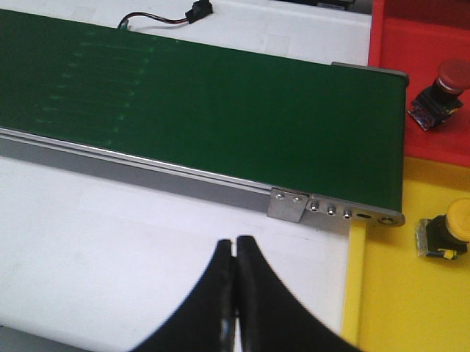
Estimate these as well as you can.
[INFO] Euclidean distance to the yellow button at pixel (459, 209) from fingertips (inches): 9.9
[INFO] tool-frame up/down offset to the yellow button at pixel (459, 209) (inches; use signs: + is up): -2.5
